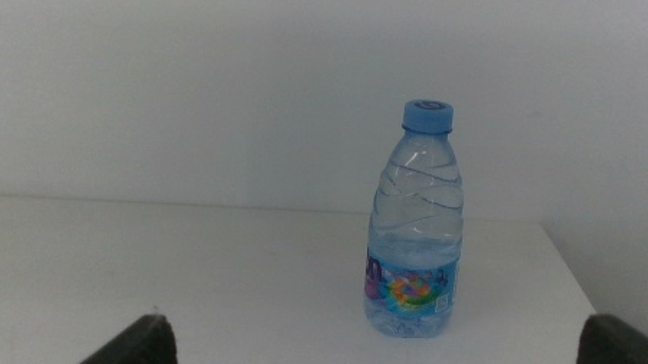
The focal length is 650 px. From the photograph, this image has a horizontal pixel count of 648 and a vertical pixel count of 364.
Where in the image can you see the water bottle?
(415,220)

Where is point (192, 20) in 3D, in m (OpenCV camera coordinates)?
(-0.119, -0.145, 0.595)

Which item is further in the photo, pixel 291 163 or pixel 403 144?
pixel 291 163

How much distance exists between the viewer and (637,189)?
65.0 centimetres

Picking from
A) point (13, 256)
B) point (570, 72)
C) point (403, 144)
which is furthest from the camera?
point (570, 72)

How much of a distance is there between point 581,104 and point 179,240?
0.399 m

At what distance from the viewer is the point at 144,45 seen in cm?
60.4

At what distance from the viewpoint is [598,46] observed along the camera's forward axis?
0.596 metres

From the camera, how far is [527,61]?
0.604 metres

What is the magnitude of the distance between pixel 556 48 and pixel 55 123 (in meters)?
0.476

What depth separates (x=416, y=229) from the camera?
0.435 metres

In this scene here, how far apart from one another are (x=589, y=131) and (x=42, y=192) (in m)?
0.543

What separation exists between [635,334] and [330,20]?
52.0 cm

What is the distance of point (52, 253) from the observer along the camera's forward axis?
1.837ft

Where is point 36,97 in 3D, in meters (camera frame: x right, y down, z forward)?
(-0.269, -0.080, 0.623)

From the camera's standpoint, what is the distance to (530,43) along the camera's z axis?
1.960 ft

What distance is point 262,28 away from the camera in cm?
59.6

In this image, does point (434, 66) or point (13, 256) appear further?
point (434, 66)
